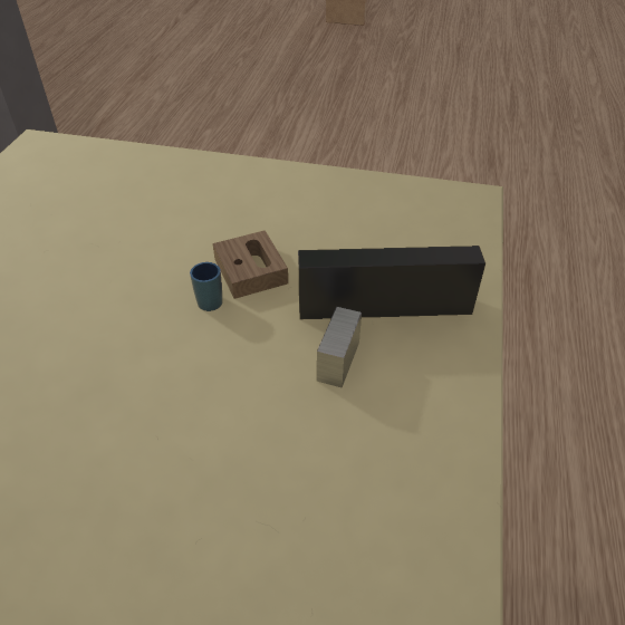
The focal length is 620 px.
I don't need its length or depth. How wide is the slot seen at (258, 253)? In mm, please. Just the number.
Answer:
17
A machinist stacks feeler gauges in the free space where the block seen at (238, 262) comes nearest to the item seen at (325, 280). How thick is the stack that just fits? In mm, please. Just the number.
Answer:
31
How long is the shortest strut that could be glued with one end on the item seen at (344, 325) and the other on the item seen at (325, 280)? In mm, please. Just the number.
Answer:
26
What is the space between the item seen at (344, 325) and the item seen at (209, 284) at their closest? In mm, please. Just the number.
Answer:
128
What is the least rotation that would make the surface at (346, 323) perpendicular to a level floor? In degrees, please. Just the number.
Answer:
90
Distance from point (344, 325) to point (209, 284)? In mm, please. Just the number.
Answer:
149
